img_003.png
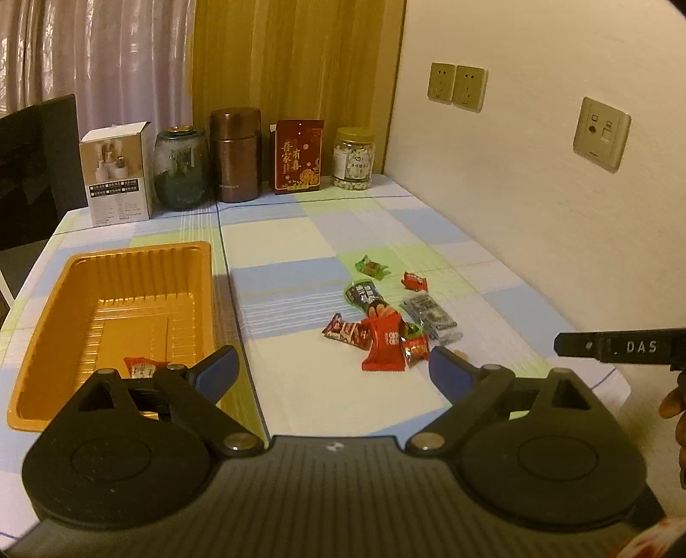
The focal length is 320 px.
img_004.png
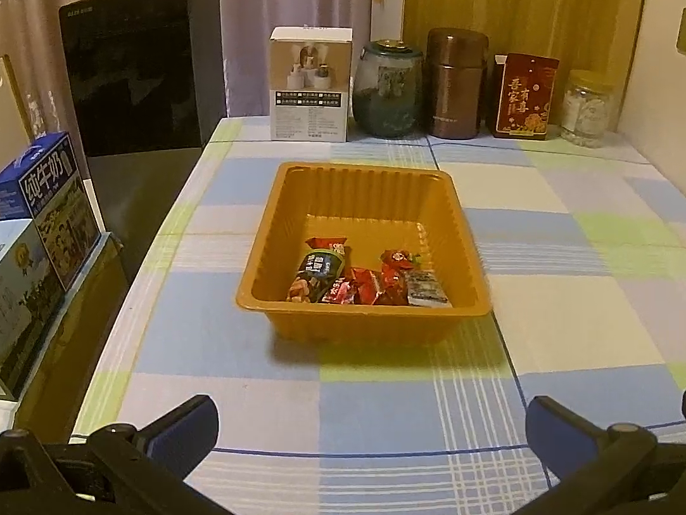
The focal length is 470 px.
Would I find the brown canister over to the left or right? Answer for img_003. left
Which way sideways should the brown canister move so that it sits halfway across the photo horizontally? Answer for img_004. left
